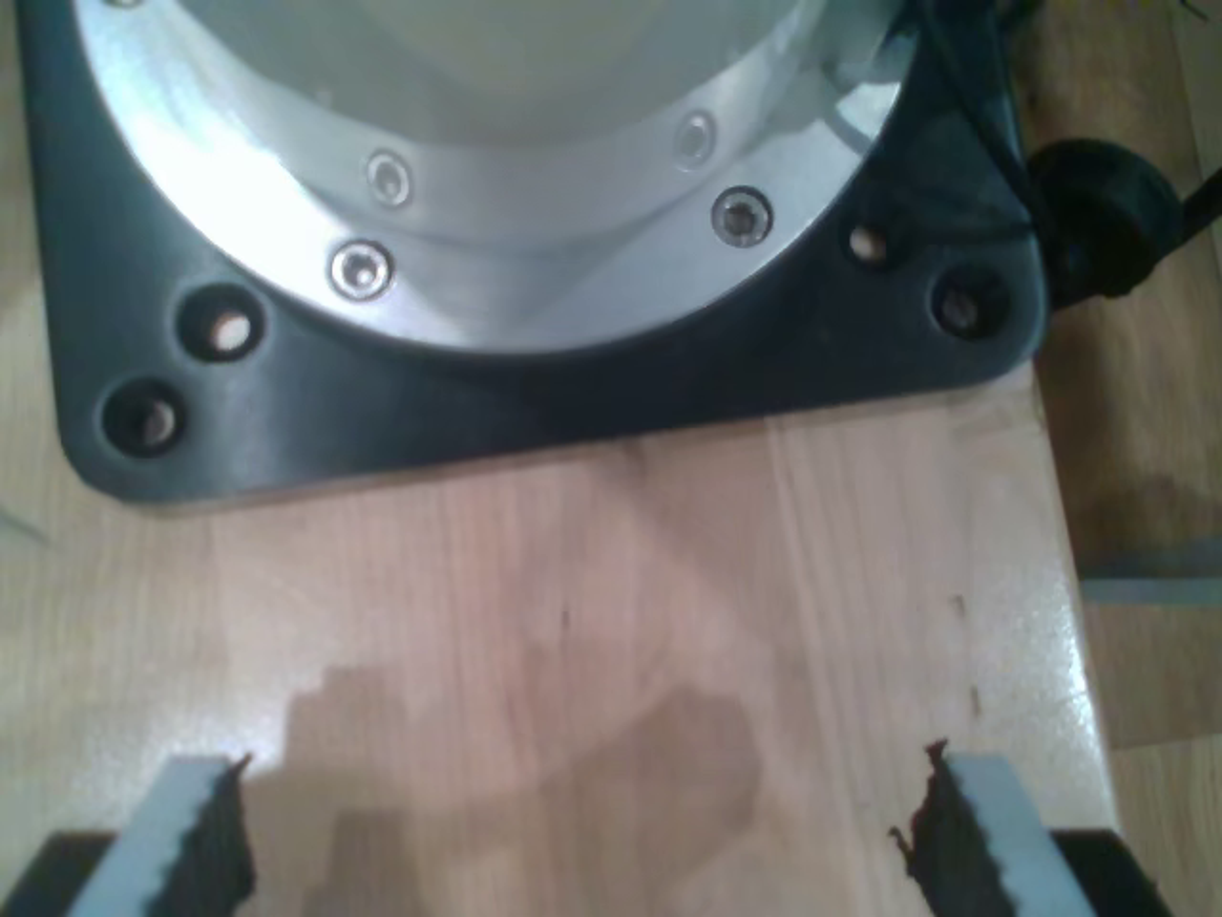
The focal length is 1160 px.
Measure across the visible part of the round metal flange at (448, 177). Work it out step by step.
Actual span: about 9.5 cm
Edges: (151, 177), (850, 179)
Span in pixels = sqrt((850 - 151)^2 + (179 - 177)^2) = 699 px
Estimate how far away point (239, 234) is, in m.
0.16
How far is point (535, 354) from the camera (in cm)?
15.8
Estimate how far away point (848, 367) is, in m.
0.18
